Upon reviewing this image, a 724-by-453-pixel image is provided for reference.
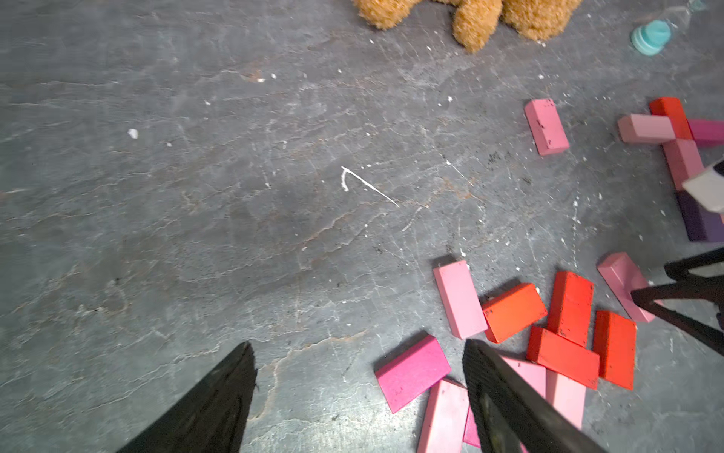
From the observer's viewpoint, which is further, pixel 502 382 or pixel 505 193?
pixel 505 193

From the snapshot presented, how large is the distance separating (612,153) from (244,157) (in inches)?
16.50

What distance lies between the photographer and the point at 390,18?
10.43 inches

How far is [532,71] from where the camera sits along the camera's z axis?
319 mm

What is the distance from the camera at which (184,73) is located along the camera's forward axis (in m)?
0.258

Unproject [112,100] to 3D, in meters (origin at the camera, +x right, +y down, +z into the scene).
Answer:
(-0.239, -0.104, 0.242)

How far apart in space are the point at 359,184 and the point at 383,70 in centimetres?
13.5

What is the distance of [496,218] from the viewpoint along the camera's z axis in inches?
10.40

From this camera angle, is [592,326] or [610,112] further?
[610,112]

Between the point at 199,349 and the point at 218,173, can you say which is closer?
the point at 199,349

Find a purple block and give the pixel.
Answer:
(697, 219)

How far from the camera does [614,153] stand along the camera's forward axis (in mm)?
303

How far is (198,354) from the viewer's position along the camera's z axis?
20.2 centimetres

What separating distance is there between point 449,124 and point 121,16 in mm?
366

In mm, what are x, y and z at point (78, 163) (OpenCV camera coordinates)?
(-253, -44, 225)

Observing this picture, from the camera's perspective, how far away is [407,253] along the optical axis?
24.3cm

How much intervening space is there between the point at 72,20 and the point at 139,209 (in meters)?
0.211

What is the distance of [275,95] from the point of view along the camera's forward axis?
0.265m
